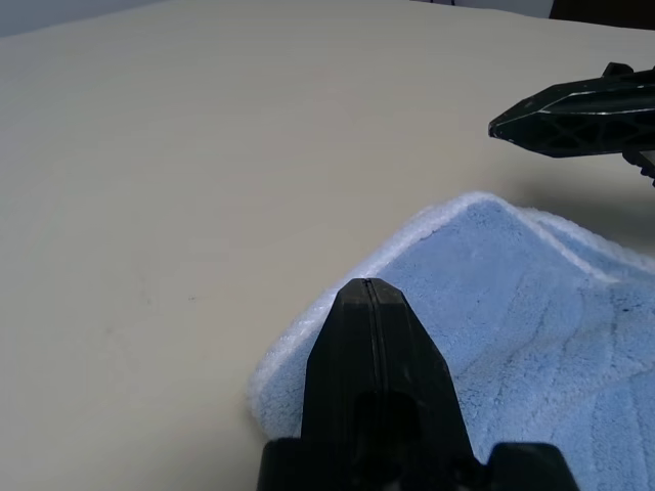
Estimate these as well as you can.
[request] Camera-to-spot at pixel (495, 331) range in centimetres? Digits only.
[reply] 16.0
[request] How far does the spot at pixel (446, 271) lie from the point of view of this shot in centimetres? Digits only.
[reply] 17.2
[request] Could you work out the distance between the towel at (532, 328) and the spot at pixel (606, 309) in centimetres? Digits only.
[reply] 3.2
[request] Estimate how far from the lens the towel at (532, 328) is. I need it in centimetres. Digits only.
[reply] 16.0
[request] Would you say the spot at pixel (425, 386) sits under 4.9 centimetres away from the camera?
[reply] No.
